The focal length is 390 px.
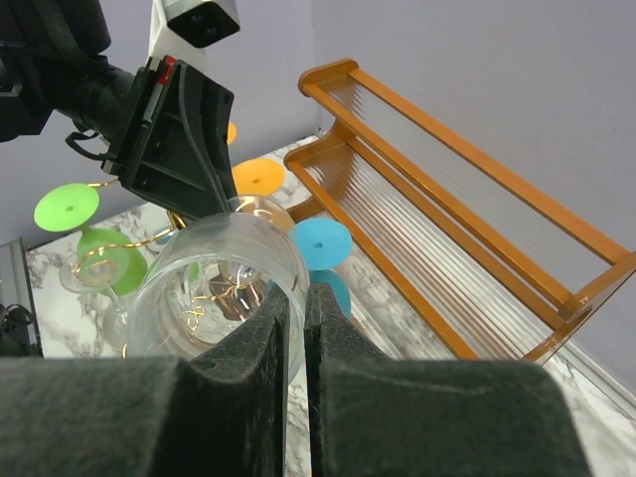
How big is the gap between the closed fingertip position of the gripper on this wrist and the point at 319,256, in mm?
277

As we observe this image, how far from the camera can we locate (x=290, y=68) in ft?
2.997

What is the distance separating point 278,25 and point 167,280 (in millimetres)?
836

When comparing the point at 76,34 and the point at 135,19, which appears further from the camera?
the point at 135,19

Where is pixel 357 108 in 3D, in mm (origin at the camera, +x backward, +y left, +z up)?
(-694, -66, 234)

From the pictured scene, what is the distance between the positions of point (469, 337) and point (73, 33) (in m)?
0.618

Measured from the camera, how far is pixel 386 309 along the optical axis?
678 millimetres

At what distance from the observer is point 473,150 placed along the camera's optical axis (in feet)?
1.601

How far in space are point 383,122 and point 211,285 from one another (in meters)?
0.691

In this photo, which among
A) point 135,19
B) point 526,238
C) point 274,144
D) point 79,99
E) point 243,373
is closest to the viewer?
point 243,373

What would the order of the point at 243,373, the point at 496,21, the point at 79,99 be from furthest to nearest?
the point at 496,21
the point at 79,99
the point at 243,373

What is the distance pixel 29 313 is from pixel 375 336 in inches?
24.12

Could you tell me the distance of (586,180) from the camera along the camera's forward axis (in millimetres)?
505

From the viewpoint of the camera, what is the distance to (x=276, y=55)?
87.2 centimetres

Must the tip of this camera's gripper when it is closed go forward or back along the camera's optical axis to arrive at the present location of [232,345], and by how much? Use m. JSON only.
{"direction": "back", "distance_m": 0.062}

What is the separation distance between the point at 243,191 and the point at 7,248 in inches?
25.15

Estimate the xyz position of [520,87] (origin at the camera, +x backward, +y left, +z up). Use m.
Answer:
(-0.529, -0.274, 0.208)

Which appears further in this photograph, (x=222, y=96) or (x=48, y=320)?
(x=48, y=320)

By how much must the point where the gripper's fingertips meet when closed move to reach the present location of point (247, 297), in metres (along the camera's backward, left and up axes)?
(-0.020, 0.024, -0.006)

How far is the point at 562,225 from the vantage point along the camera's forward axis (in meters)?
0.406

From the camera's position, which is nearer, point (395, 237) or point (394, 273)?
point (394, 273)

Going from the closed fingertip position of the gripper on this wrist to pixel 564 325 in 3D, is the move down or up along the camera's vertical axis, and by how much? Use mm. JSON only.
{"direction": "down", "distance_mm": 77}

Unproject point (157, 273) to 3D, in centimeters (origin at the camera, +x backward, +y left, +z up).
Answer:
(-13.4, 5.6, -1.2)

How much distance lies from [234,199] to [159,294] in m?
0.155

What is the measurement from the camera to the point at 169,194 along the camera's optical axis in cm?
28.9

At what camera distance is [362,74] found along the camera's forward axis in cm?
62.8

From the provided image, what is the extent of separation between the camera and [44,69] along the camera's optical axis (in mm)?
270
